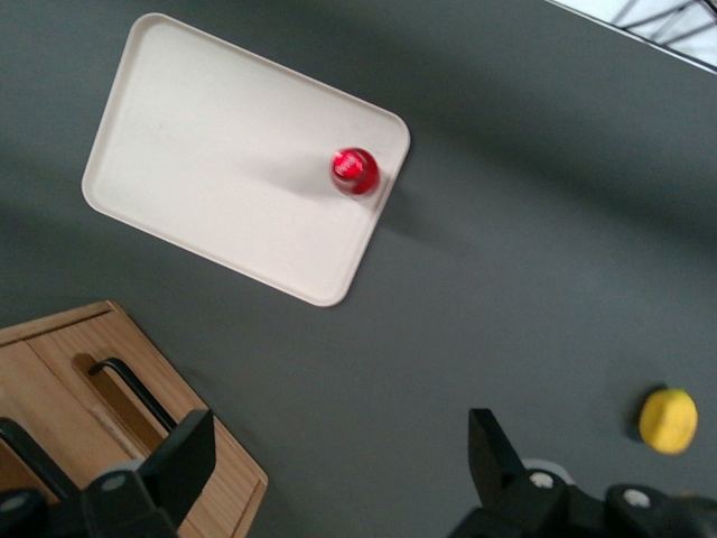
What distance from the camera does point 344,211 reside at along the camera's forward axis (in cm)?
56.8

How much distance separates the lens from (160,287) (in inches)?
23.18

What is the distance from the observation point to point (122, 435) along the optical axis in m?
0.427

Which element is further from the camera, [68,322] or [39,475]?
[68,322]

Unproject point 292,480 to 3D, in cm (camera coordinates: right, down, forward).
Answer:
(-10.2, 30.5, 62.0)

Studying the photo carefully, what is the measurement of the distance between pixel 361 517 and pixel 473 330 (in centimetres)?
32.0

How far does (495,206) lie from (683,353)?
32.8cm

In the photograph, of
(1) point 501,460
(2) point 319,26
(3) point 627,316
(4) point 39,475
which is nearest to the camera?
(1) point 501,460

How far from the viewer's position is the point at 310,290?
1.911 feet

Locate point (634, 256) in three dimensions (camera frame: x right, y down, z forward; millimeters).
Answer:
(358, -18, 566)

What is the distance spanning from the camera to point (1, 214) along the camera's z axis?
581 mm

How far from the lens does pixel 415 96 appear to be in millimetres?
547

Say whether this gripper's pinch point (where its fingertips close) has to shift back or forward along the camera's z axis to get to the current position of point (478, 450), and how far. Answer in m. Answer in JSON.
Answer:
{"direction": "back", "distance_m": 0.037}

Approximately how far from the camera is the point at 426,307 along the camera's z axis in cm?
58.2

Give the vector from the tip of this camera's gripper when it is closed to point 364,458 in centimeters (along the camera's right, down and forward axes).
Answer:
(1.1, 21.7, 45.8)

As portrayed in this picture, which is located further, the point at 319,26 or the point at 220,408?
the point at 220,408

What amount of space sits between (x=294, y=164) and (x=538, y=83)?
0.327m

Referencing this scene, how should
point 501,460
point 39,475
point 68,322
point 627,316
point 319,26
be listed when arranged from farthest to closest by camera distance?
point 627,316 → point 319,26 → point 68,322 → point 39,475 → point 501,460

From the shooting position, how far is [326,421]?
1.993ft

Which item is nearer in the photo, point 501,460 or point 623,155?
point 501,460

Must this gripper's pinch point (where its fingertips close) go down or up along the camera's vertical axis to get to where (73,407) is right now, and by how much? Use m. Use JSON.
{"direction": "down", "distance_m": 0.080}

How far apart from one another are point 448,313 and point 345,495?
306 mm

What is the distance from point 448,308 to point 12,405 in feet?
1.548

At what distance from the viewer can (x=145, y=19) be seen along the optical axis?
543 millimetres

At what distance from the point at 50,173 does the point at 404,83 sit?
48.4 centimetres

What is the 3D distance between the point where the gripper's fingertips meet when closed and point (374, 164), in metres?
0.343

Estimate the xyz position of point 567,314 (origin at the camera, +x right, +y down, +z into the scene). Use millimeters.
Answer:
(274, 60, 578)
